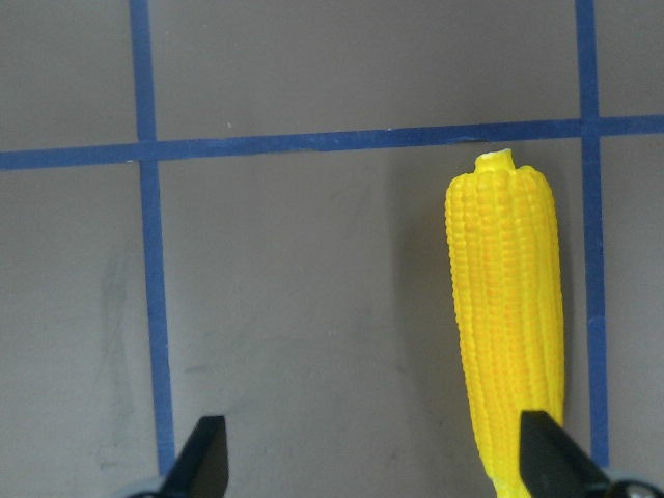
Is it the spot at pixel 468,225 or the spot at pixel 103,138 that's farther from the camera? spot at pixel 103,138
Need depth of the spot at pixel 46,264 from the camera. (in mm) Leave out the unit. 258
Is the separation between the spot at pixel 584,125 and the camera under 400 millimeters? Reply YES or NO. YES
